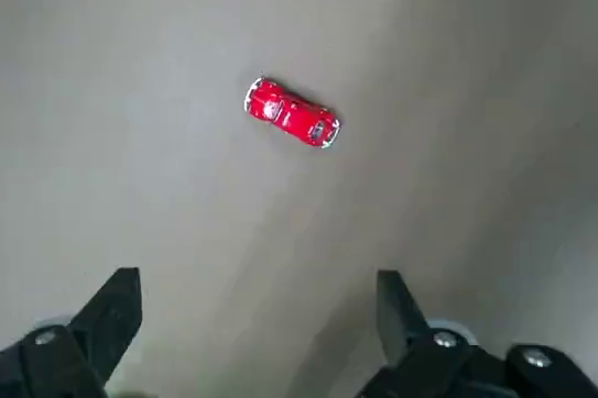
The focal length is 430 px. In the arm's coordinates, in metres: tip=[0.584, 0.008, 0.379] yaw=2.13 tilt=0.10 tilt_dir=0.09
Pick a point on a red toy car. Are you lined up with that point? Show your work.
Red toy car: at (310, 122)
Going straight down, the gripper lands at: (294, 120)
Error right in the picture: about 0.017 m
Error up in the picture: about -0.003 m
Picture right, in the arm's axes = (cos(yaw), sin(yaw)) = (cos(2.13), sin(2.13)) = (-0.531, 0.848)
Picture up, in the arm's axes = (-sin(yaw), cos(yaw)) = (-0.848, -0.531)
Move = error right * picture right + error up * picture up = 0.017 * (-0.531, 0.848) + (-0.003) * (-0.848, -0.531) = (-0.006, 0.016) m
New position = tip + move = (0.584, 0.008) + (-0.006, 0.016) = (0.578, 0.024) m
Length of the move = sqrt((-0.006)^2 + 0.016^2) = 0.017 m
Lined up (within 0.02 m)? 0.017 < 0.02, so yes
